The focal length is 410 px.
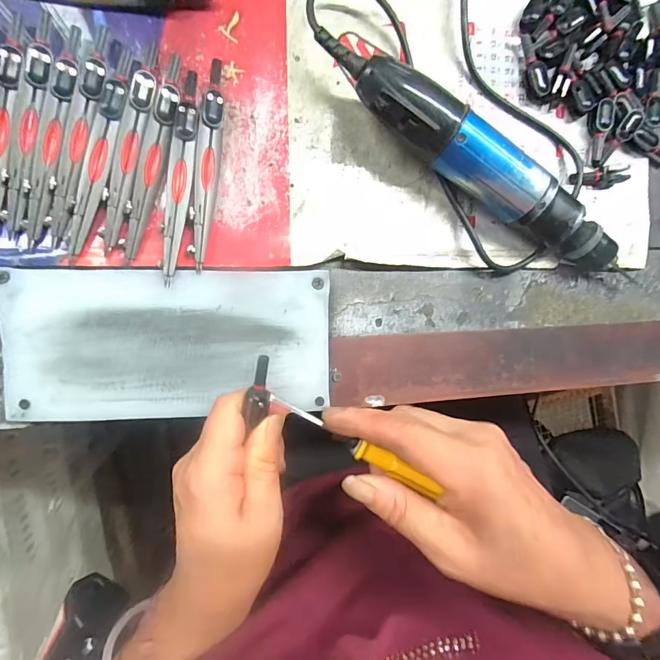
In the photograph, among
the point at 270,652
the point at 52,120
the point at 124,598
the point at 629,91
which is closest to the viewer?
the point at 270,652

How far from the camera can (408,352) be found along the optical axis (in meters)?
0.289

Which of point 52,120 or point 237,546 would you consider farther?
point 52,120

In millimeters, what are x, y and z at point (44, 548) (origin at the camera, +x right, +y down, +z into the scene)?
(-347, 265, 493)

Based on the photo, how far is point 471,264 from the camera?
29.5cm

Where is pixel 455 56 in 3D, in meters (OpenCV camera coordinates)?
(0.089, -0.195, 0.289)

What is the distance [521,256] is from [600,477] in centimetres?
61.1

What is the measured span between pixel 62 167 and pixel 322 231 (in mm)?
160

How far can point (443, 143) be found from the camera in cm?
24.7

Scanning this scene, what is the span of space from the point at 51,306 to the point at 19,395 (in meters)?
0.056

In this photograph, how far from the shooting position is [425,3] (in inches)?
11.14

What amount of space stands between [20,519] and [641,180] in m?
0.699

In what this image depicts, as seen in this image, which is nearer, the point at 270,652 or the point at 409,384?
the point at 270,652

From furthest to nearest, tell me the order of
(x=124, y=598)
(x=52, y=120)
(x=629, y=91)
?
1. (x=629, y=91)
2. (x=124, y=598)
3. (x=52, y=120)

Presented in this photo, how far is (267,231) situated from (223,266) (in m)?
0.037

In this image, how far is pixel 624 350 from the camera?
0.311 meters

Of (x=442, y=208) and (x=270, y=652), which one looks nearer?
(x=270, y=652)

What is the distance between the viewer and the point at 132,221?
25.0 centimetres

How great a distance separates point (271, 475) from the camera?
9.00 inches

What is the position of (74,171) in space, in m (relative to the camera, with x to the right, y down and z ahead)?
(-0.153, -0.095, 0.244)

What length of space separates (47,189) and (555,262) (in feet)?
1.132

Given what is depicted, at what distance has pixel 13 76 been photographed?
23.6 cm

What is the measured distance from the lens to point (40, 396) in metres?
0.245
